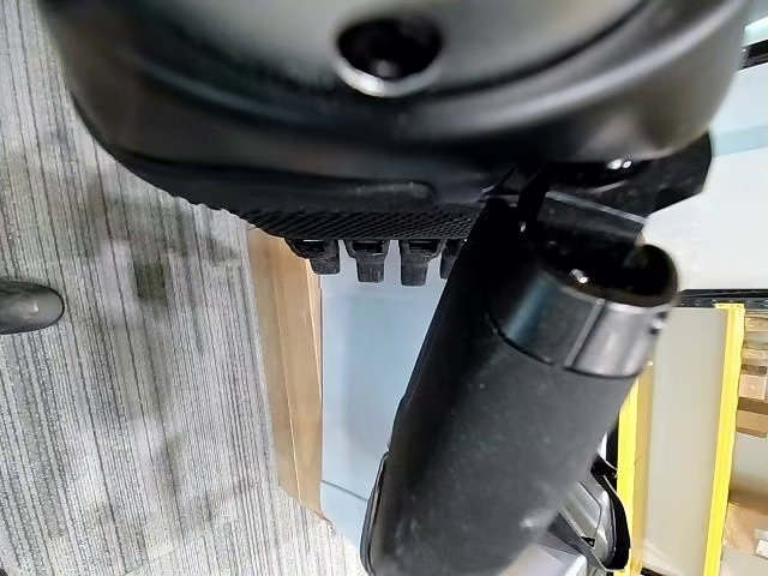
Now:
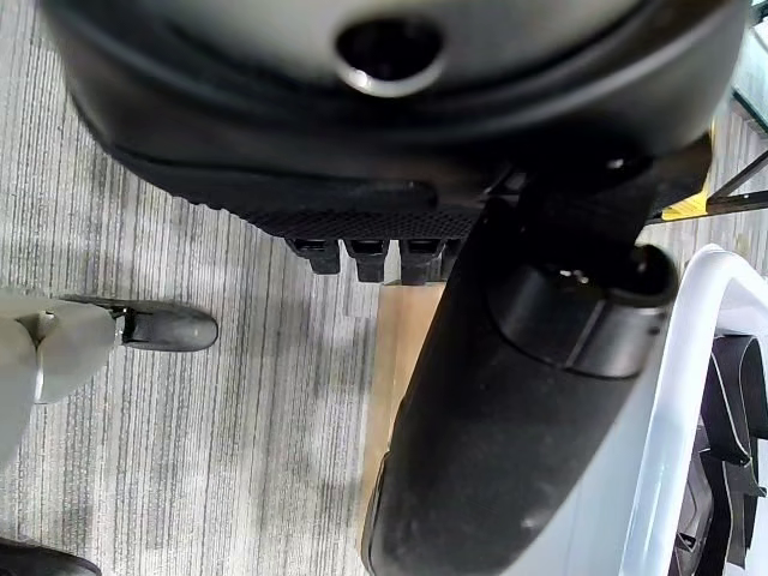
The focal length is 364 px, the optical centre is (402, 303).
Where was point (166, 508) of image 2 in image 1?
[59, 494]
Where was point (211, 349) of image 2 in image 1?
[62, 324]
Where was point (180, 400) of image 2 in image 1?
[41, 383]
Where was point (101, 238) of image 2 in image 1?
out of view
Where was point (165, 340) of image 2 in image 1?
[2, 321]
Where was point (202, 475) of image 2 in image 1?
[91, 455]
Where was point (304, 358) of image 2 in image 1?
[179, 315]
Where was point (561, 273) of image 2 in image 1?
on the gripper
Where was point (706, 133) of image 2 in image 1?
on the gripper
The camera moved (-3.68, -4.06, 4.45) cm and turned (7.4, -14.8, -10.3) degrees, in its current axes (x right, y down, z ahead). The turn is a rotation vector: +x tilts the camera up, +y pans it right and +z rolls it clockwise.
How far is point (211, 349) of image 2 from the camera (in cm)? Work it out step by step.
In image 1: (62, 324)
Lens distortion: small
With the camera's turn undone = (62, 324) rotated by (-7.4, 14.8, 10.3) degrees = (203, 320)
Disparity in y = 320 − 349 = -29 px
Pixels from centre = 320 − 303 = 17 px
Depth = (focal length × move down − pixels from centre × move ahead) ÷ disparity = (364 × (-4.06) − 17 × 4.45) ÷ (-29) = (-1477.84 − 75.65) ÷ (-29) = -1553.49 ÷ (-29) = 53.6 cm
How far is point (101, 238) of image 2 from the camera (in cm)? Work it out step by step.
In image 1: out of view, so can't triangulate
Depth by eye ≈ 47.8 cm
